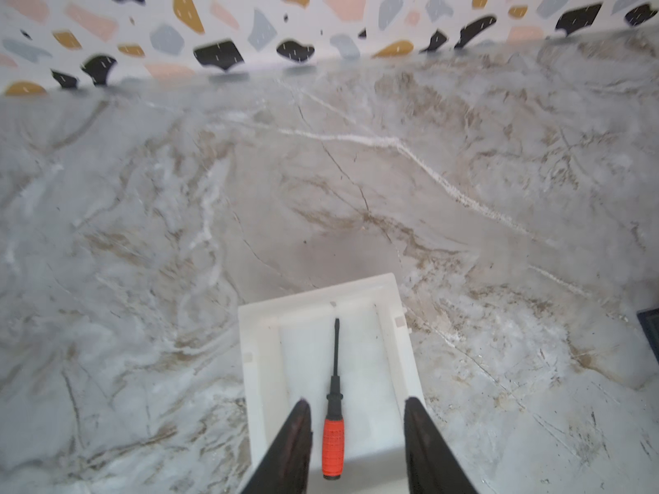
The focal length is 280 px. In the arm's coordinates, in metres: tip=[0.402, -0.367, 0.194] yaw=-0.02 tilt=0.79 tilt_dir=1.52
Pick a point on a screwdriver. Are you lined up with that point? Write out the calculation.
Screwdriver: at (333, 422)
Spot straight below the gripper: (349, 378)
Error right in the picture ≈ -0.013 m
Error up in the picture ≈ -0.032 m
Picture right, in the arm's axes = (cos(yaw), sin(yaw)) = (cos(-0.02), sin(-0.02)) = (1.000, -0.020)
Picture up, in the arm's axes = (-sin(yaw), cos(yaw)) = (0.020, 1.000)
Move = error right × picture right + error up × picture up = -0.013 × (1.000, -0.020) + (-0.032) × (0.020, 1.000) = (-0.014, -0.032) m
Goal = tip + move = (0.402, -0.367) + (-0.014, -0.032) = (0.388, -0.399) m
Distance to move = √((-0.014)² + (-0.032)²) = 0.035 m
Lined up (within 0.02 m)? 0.035 ≥ 0.02, so no
